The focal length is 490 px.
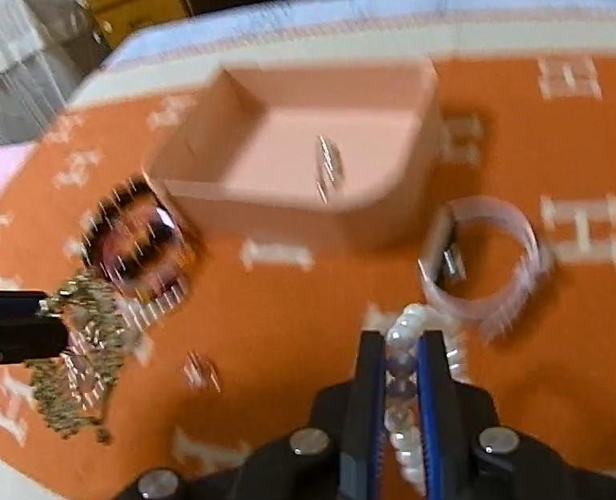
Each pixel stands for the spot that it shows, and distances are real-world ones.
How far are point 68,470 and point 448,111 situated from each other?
350 mm

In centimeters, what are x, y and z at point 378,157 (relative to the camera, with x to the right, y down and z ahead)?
(4.6, -6.1, 31.9)

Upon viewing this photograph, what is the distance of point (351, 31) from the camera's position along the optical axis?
446 mm

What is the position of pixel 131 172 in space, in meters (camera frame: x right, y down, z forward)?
(-0.157, -0.065, 0.408)

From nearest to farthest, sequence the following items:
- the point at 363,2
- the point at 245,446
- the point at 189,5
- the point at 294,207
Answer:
the point at 245,446 → the point at 294,207 → the point at 363,2 → the point at 189,5

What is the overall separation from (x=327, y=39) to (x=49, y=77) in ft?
4.241

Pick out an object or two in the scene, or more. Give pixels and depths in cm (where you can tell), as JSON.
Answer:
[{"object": "pink watch", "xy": [481, 259], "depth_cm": 25.0}, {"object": "small ring", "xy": [200, 371]}]

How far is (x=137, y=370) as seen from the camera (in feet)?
0.912

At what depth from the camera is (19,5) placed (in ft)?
3.792

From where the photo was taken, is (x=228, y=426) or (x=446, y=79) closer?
(x=228, y=426)

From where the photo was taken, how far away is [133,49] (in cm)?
60.4

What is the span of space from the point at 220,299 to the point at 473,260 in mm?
148

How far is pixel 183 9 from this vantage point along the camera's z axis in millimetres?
1200

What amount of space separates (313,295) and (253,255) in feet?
0.174

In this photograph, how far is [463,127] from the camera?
0.315 metres

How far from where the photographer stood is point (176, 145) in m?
0.342

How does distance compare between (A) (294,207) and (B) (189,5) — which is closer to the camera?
(A) (294,207)

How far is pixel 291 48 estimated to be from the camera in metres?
0.459
